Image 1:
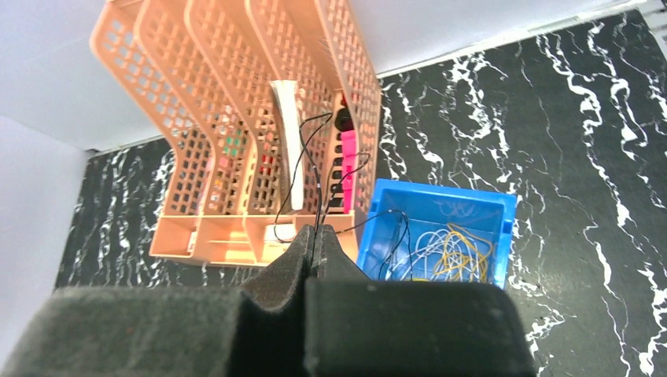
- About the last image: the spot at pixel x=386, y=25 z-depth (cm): 53.2
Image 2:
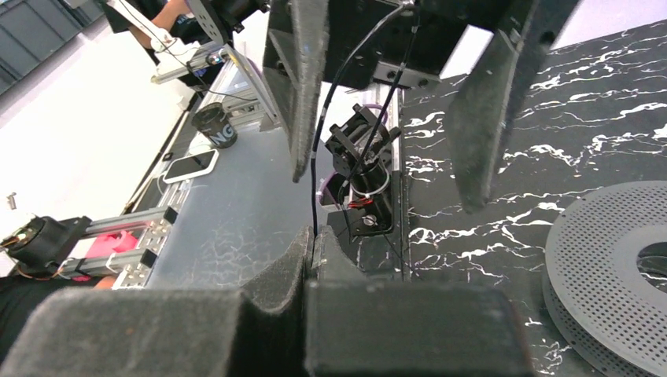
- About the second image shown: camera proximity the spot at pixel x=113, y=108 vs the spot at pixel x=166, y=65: spot at pixel x=166, y=65
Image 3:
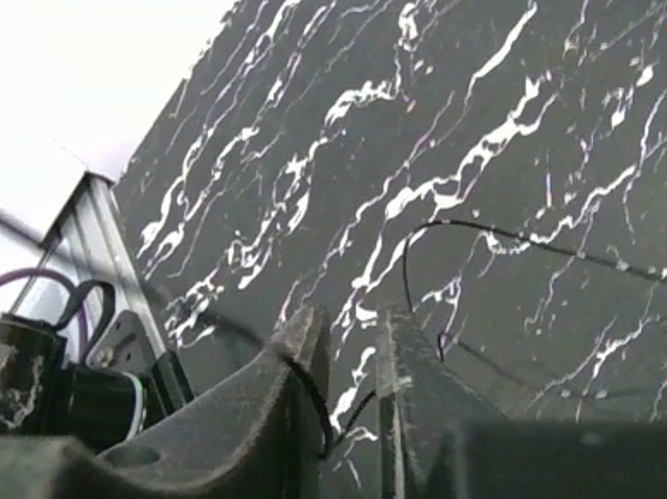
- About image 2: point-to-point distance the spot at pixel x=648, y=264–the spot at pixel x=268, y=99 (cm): 73.2
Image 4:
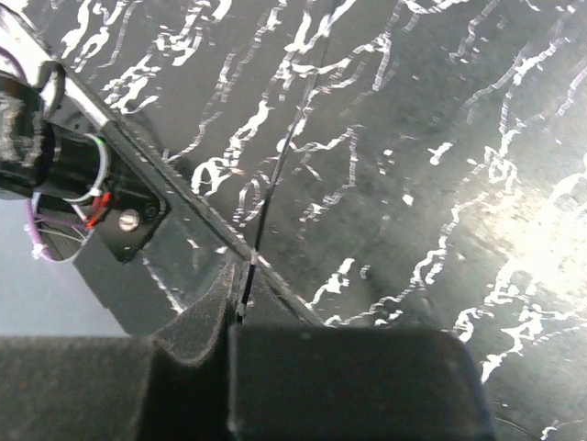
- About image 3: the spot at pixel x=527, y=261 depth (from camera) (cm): 33.5
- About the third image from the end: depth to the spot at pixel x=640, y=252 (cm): 32.0
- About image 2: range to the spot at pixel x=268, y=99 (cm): 81.3
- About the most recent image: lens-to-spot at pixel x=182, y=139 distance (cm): 33.7
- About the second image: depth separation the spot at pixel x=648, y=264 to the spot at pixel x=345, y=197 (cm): 23.4
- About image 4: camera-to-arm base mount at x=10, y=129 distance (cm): 25.2
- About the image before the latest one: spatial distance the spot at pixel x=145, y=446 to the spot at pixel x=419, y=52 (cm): 40.2
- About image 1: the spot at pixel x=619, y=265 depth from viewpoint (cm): 38.8
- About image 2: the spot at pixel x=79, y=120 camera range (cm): 212.6
